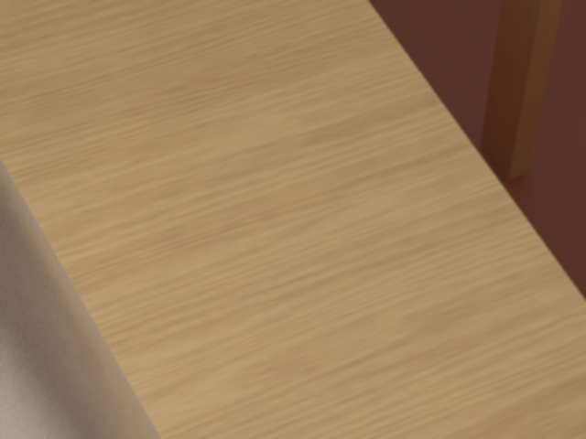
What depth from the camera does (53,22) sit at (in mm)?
989

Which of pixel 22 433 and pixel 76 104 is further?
pixel 76 104

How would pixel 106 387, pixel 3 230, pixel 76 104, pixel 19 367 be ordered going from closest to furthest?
pixel 3 230, pixel 19 367, pixel 106 387, pixel 76 104

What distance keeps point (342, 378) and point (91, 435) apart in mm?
405

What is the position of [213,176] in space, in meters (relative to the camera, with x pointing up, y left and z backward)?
(0.032, 0.057, -0.881)

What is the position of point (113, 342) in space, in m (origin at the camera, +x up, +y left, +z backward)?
(-0.080, 0.117, -0.791)

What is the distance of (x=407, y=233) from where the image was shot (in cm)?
84.4

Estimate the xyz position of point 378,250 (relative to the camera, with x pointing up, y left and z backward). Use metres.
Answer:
(-0.021, -0.059, -0.835)

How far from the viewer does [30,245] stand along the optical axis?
32.8cm

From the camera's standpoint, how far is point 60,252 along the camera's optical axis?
0.838m

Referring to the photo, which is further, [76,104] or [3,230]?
[76,104]

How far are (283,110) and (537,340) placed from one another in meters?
0.268

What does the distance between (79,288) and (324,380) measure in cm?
18.0

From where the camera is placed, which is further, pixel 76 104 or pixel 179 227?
pixel 76 104

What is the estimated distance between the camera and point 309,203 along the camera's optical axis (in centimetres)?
86.3

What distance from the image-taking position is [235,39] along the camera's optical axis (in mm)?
973

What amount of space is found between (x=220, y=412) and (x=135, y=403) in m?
0.336

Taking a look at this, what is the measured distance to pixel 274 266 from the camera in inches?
32.59

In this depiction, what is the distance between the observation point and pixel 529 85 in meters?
1.681

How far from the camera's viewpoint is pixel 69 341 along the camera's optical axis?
355 mm

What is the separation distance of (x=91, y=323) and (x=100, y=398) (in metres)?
0.024

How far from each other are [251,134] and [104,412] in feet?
1.755

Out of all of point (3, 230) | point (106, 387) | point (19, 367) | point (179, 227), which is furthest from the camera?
point (179, 227)
